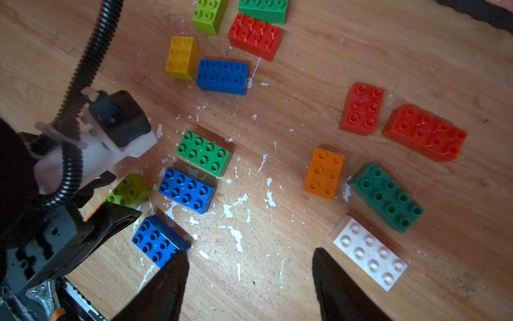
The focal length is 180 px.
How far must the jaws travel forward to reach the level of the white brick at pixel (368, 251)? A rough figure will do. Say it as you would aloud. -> sixty-one millimetres
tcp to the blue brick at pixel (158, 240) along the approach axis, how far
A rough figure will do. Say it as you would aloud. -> eighty-nine millimetres
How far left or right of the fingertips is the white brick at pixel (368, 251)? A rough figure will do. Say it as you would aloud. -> one hundred sixteen millimetres right
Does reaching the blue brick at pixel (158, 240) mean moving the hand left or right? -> left
